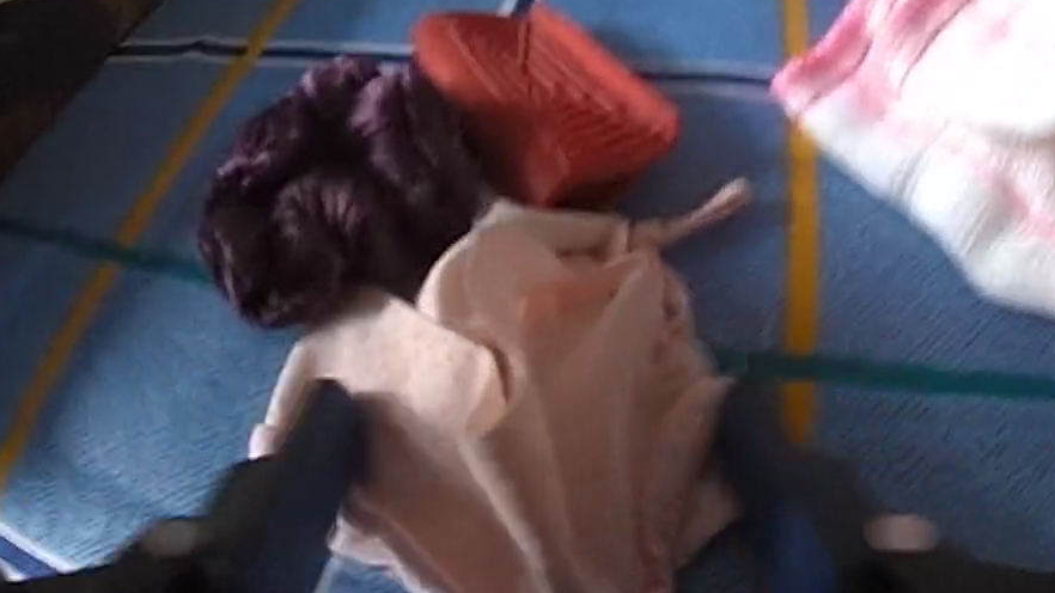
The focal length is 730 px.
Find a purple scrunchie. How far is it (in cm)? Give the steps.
Pixel: (328, 193)
Opposite edges: (233, 307), (441, 94)
Size in pixels = √((441 − 233)² + (307 − 94)²) = 298 px
Physical size ≈ 5.8 cm
Distance from the camera = focal length × physical size / size in pixels = 730 × 5.8 / 298 = 14.2 cm
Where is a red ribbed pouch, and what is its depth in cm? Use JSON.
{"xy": [555, 97], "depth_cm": 15.8}
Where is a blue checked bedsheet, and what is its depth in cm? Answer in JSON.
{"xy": [1002, 457], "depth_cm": 11.1}
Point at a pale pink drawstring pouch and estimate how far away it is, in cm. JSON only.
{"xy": [555, 348], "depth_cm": 10.6}
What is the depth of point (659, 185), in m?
0.159
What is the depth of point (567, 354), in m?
0.105
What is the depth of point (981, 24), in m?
0.136
